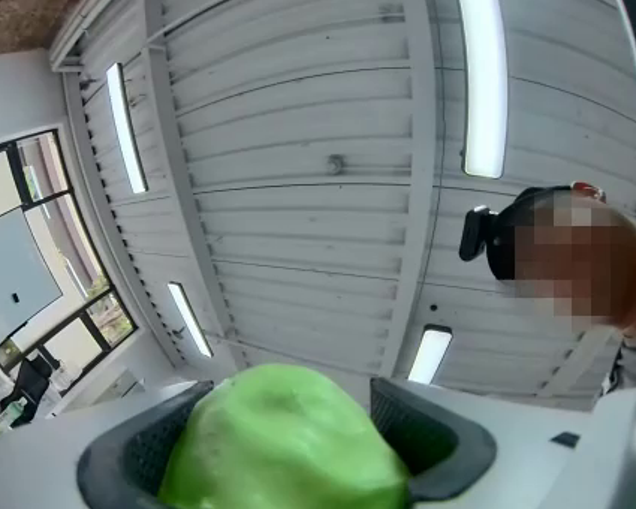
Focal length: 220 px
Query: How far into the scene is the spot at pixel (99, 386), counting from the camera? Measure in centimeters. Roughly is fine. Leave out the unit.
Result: 200
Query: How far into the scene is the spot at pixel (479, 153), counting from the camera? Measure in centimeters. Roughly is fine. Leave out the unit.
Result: 94
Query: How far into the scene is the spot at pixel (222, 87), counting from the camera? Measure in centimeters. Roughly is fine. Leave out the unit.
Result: 144
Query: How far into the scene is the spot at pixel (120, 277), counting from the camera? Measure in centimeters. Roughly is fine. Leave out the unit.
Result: 278
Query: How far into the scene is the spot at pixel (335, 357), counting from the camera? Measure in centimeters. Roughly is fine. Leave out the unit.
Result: 238
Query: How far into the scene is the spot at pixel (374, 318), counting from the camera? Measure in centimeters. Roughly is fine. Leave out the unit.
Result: 200
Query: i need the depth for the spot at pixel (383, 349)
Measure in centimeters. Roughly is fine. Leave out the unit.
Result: 213
